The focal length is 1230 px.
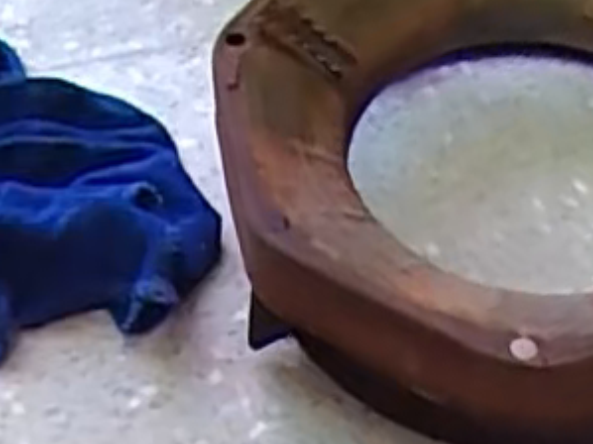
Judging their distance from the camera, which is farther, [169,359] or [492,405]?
[169,359]

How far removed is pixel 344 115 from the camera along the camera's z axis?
47.2 centimetres

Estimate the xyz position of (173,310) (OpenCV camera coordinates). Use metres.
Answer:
(-0.045, 0.032, 0.469)

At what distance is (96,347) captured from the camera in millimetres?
475

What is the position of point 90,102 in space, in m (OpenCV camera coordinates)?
(-0.084, -0.050, 0.519)

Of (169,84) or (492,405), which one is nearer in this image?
(492,405)

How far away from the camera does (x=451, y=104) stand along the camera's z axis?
54.7cm

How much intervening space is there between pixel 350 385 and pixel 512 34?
0.189 meters

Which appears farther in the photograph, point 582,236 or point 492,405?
point 582,236

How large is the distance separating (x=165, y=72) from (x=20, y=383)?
15.8cm

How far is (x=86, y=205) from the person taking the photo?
0.471 m

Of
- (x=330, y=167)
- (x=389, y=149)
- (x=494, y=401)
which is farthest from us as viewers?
(x=389, y=149)

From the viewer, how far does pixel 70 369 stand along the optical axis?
470mm

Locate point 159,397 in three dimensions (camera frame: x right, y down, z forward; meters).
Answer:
(-0.049, 0.064, 0.463)

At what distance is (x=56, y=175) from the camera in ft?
1.601

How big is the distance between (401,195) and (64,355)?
0.148m

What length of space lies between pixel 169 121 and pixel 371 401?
0.167 meters

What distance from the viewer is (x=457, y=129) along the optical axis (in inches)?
21.08

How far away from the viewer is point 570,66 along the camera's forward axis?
0.562 metres

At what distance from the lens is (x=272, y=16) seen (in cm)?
45.5

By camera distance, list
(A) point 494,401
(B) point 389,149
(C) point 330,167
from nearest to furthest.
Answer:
(A) point 494,401 → (C) point 330,167 → (B) point 389,149

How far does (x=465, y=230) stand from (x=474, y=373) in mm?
123

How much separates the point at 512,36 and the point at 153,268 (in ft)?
0.649
